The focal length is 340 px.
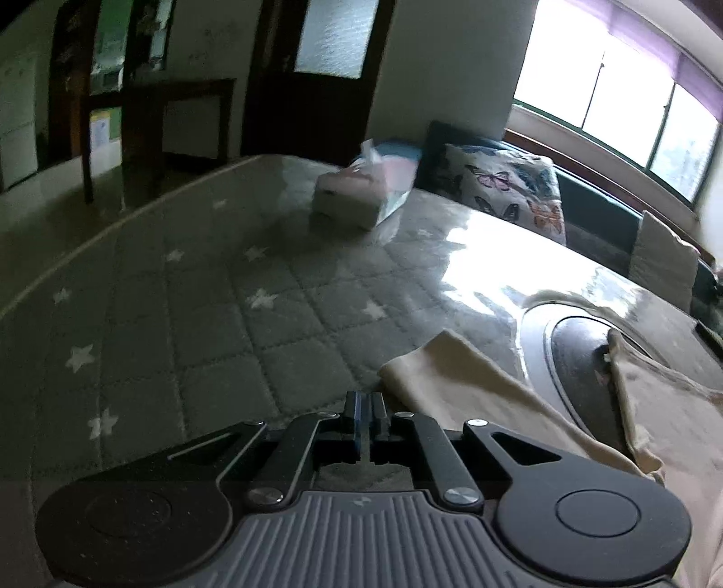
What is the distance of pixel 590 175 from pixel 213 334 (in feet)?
8.17

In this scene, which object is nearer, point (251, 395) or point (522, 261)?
point (251, 395)

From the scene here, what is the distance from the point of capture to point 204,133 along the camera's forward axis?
194.8 centimetres

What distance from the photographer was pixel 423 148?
161.6 centimetres

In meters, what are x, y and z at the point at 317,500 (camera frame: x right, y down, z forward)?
(-0.009, 0.036, 0.060)

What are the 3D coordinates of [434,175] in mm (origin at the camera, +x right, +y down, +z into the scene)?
(352, -719, 1552)

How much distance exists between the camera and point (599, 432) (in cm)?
22.4

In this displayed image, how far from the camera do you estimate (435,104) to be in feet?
5.23

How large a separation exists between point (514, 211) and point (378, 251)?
126.6cm

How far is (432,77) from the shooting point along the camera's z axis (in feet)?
4.93

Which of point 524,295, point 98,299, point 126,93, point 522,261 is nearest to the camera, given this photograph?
point 98,299

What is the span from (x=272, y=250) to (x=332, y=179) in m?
0.13

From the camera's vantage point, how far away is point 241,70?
1.67 meters

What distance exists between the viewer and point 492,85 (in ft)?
4.75

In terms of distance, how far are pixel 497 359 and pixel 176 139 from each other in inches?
107.55

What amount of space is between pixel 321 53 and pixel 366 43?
364 millimetres

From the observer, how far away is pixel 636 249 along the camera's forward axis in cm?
149.0

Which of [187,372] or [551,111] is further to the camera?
[551,111]

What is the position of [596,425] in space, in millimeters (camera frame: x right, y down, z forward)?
(200, 92, 230)

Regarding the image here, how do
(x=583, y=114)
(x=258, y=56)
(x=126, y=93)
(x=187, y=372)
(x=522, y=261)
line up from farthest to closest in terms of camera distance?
(x=583, y=114) > (x=258, y=56) > (x=126, y=93) > (x=522, y=261) > (x=187, y=372)

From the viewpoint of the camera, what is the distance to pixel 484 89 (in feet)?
4.84

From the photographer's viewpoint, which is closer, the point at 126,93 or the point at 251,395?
the point at 251,395

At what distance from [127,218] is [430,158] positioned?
1.59 metres
